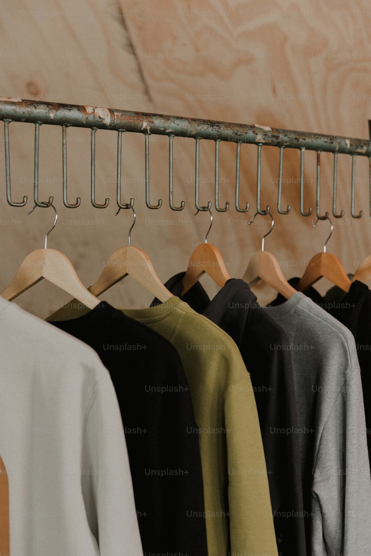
The span of the hanger metal hook at [280, 185] along its longest direction is 15 centimeters.
Physically, the metal hook at [8, 167] is about 17 centimeters in length.
Judging by eye, the hanger metal hook at [280, 185] is 177 centimeters from the camera.
